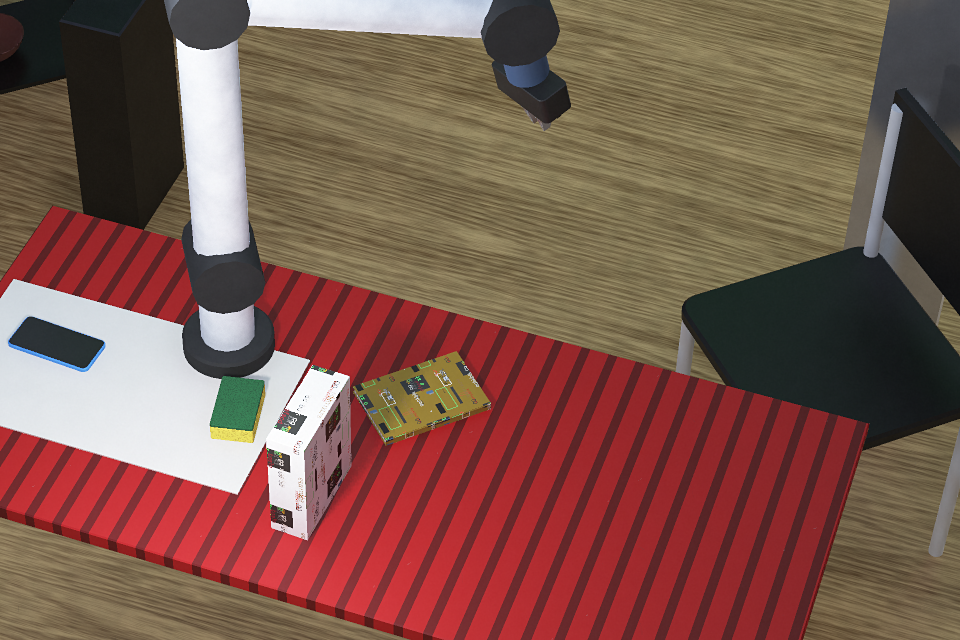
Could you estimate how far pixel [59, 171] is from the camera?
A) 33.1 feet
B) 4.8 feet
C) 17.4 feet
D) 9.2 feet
C) 17.4 feet
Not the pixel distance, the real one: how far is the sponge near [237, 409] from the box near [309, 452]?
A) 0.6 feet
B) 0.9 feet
B) 0.9 feet
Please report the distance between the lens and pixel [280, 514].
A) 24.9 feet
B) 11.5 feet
B) 11.5 feet
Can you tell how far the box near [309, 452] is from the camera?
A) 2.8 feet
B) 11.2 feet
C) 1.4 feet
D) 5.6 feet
B) 11.2 feet
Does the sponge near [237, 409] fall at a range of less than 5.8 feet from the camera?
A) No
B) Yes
A) No
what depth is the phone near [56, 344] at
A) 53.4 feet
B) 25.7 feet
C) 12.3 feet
C) 12.3 feet
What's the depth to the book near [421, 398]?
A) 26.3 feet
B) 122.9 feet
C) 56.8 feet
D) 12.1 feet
D) 12.1 feet
